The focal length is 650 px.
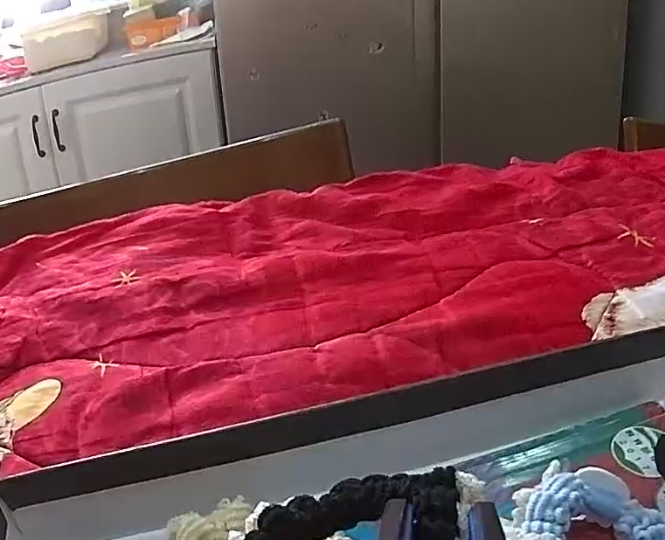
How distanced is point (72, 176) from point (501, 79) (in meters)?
1.09

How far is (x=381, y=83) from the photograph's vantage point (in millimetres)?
1311

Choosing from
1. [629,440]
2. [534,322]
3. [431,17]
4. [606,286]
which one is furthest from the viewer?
[431,17]

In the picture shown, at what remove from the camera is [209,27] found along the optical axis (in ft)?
5.30

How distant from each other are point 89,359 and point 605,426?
27.0 cm

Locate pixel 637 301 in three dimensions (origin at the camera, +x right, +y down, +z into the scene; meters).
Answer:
(0.171, 0.015, 0.339)

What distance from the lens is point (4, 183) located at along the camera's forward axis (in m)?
1.58

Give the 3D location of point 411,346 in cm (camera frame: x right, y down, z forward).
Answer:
(3.9, 3.7, 31.8)

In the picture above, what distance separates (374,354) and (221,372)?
77 millimetres

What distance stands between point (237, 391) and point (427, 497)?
171mm

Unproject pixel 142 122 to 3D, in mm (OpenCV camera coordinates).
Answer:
(-493, -384, 1602)

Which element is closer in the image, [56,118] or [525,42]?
[525,42]

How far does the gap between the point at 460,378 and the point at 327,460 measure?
0.06 metres

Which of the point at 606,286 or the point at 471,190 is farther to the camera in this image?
the point at 471,190

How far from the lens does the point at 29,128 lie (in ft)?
5.06

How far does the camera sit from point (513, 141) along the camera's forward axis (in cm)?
140.5

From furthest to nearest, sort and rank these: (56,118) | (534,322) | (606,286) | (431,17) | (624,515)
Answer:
(56,118) > (431,17) > (606,286) > (534,322) > (624,515)

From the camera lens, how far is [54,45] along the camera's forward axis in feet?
5.21

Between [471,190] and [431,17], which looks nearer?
[471,190]

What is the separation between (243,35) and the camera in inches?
48.32

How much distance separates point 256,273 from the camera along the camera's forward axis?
0.40 metres

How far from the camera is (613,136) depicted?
1437mm

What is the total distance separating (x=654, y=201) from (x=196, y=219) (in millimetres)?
353
